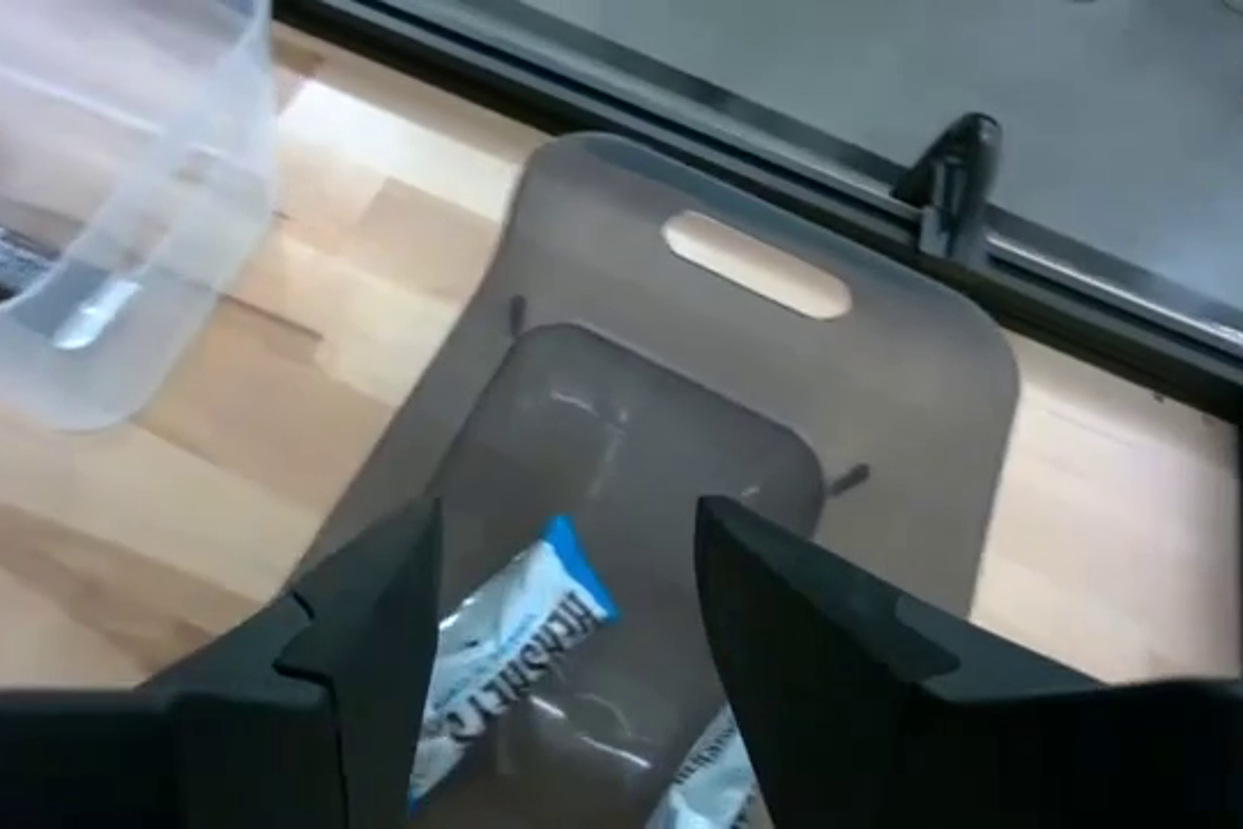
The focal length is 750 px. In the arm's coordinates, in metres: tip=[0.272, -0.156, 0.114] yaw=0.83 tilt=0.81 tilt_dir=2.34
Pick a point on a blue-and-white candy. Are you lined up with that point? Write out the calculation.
Blue-and-white candy: pixel (509, 634)
Going straight down, the gripper lands at: (534, 645)
Offset right in the picture ≈ -0.006 m
Offset up in the picture ≈ 0.002 m
Picture right, in the arm's axes = (cos(yaw), sin(yaw)) = (cos(0.83), sin(0.83)) = (0.675, 0.738)
Picture up, in the arm's axes = (-sin(yaw), cos(yaw)) = (-0.738, 0.675)
Move = offset right * picture right + offset up * picture up = -0.006 * (0.675, 0.738) + 0.002 * (-0.738, 0.675) = (-0.006, -0.003) m
Goal = tip + move = (0.272, -0.156) + (-0.006, -0.003) = (0.266, -0.159) m
Length of the move = sqrt((-0.006)^2 + (-0.003)^2) = 0.007 m
Lined up (within 0.02 m)? 0.007 < 0.02, so yes
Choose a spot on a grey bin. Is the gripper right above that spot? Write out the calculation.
Grey bin: pixel (763, 394)
Going straight down, the gripper lands at: (534, 645)
Offset right in the picture ≈ 0.080 m
Offset up in the picture ≈ 0.084 m
Picture right, in the arm's axes = (cos(yaw), sin(yaw)) = (cos(0.83), sin(0.83)) = (0.675, 0.738)
Picture up, in the arm's axes = (-sin(yaw), cos(yaw)) = (-0.738, 0.675)
Move = offset right * picture right + offset up * picture up = 0.080 * (0.675, 0.738) + 0.084 * (-0.738, 0.675) = (-0.008, 0.116) m
Goal = tip + move = (0.272, -0.156) + (-0.008, 0.116) = (0.264, -0.040) m
Length of the move = sqrt((-0.008)^2 + 0.116^2) = 0.116 m
Lined up (within 0.02 m)? 0.116 >= 0.02, so no
